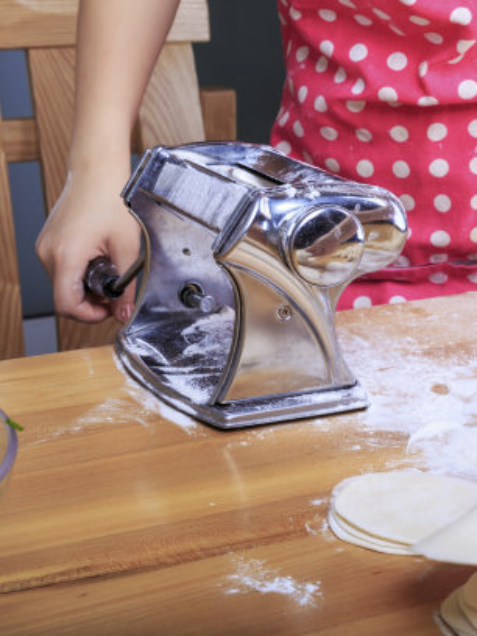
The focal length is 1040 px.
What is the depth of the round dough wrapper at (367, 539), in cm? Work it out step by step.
Endpoints: (326, 518), (413, 555)
True size ≈ 6.8 cm
Apparent size = √((413 - 326)² + (555 - 518)²) = 95 px
Distance from the camera = focal length · true size / apparent size = 1040 · 6.8 / 95 = 74.4 cm
